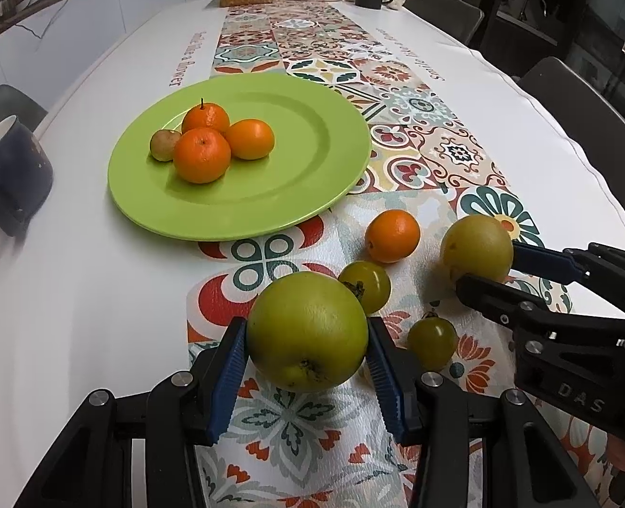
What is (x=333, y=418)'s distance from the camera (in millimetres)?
135

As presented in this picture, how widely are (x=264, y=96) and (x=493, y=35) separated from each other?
2086 millimetres

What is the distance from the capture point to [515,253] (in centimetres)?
15.7

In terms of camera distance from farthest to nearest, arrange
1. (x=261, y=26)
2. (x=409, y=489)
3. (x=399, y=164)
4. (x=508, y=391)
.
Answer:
(x=261, y=26) > (x=399, y=164) > (x=409, y=489) > (x=508, y=391)

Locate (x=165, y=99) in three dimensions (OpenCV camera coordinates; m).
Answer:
(-0.150, -0.159, 0.245)

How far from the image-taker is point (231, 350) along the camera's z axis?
9.0cm

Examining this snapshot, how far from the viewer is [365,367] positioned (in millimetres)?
145

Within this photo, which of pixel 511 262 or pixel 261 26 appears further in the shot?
pixel 261 26

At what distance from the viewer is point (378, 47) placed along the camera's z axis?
411 mm

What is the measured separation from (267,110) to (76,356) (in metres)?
0.261

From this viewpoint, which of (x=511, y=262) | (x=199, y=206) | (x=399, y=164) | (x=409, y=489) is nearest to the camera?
(x=409, y=489)

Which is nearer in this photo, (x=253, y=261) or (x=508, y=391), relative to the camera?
(x=508, y=391)

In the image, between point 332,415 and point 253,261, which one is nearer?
point 332,415

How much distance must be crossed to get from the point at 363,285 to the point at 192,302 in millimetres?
98

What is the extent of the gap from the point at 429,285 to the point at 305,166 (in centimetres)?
12.4

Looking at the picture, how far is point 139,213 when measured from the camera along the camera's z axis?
0.168 metres

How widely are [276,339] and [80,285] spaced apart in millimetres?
164

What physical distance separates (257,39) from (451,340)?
1.689ft

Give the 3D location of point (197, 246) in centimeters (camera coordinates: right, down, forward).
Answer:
(-7.5, -0.5, 18.2)

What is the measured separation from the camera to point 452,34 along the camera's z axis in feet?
1.937

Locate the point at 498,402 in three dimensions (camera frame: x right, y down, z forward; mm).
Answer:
(54, 43, 65)

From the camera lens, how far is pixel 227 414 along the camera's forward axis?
0.249ft

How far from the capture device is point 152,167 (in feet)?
0.673
